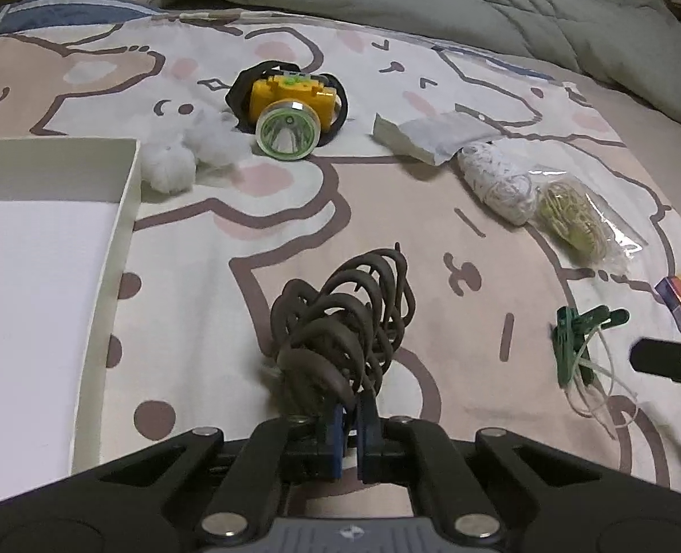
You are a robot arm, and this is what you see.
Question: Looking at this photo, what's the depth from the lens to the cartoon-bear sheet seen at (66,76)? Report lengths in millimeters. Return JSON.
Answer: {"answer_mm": 355}

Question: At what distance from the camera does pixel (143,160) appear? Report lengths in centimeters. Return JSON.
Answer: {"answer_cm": 25.5}

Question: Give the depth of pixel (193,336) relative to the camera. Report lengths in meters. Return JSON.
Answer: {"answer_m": 0.205}

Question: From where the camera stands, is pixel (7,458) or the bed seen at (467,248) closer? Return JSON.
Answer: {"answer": "pixel (7,458)"}

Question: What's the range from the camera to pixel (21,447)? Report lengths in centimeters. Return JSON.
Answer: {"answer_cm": 14.2}

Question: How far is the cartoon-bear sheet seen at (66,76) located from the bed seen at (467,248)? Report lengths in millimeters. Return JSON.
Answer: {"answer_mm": 439}

